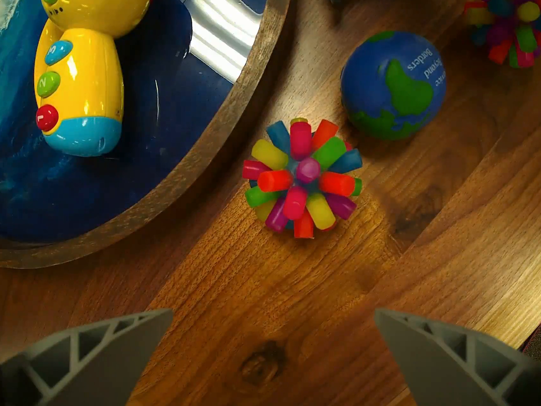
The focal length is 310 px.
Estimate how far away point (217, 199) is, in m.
0.237
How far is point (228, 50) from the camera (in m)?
0.214
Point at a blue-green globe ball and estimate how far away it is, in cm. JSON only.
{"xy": [393, 78], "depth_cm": 15.8}
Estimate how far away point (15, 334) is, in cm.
26.9
